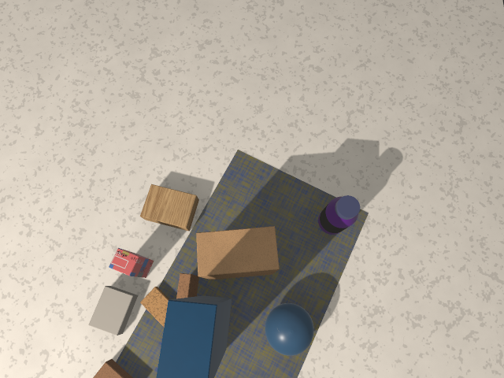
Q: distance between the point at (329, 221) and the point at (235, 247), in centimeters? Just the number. 15.8
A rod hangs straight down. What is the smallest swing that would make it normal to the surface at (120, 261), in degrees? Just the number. 0
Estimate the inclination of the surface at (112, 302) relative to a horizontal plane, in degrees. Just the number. 0
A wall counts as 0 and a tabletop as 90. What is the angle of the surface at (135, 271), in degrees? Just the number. 1
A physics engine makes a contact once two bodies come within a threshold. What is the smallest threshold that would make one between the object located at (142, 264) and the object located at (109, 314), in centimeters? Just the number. 2.7
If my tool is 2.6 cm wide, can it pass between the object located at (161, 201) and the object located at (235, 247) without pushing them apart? Yes.
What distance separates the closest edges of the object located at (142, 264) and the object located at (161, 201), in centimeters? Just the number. 5.3
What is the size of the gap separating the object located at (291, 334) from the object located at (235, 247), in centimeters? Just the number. 4.3
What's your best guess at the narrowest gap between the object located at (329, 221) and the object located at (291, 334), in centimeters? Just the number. 11.8
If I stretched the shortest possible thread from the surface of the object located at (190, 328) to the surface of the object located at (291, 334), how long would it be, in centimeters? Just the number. 5.1
